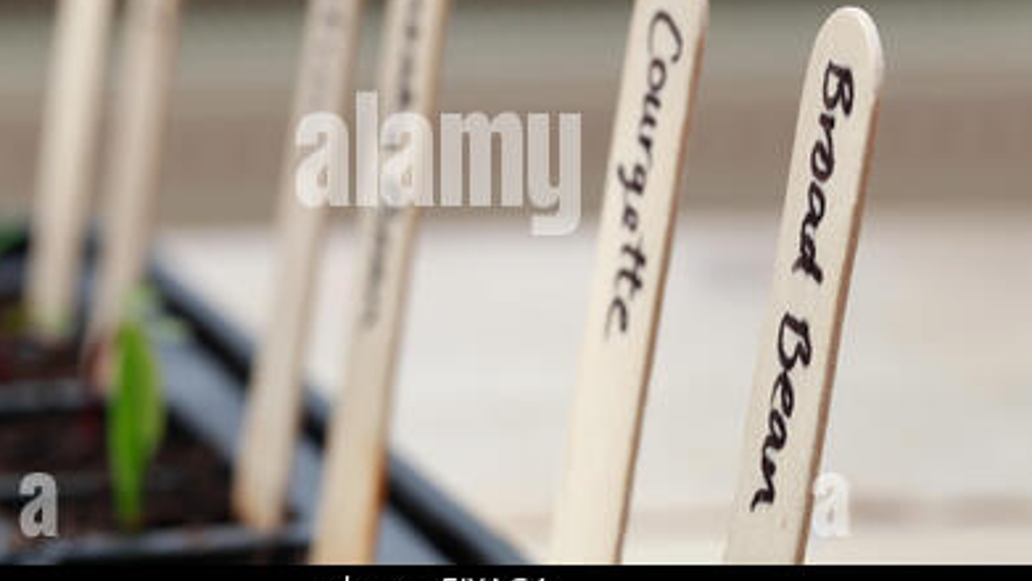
The depth of the spot at pixel 17,355 is 58.1 centimeters.
The blurred plant label at 402,217 has a depth from the camera of 43.6 centimeters.
The camera sees the green seedling at 135,408 at a depth of 48.1 centimeters.
The camera sees the spot at pixel 399,172 at a depth of 43.8 centimeters.
